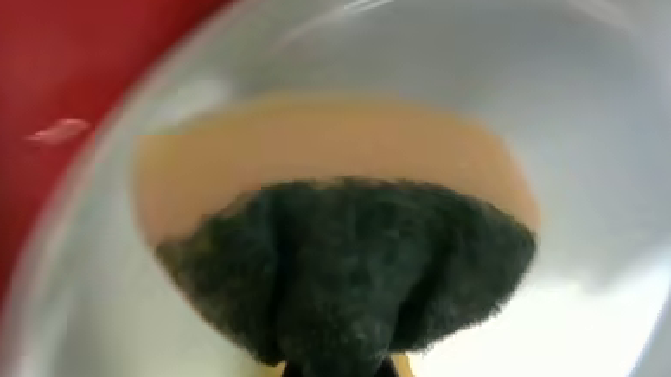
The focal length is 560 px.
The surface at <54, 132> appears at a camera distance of 9.9cm.
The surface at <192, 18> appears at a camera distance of 9.9cm.
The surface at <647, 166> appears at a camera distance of 14.3cm.
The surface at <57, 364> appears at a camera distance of 10.7cm.
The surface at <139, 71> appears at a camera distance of 10.0cm.
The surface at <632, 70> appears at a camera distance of 13.0cm.
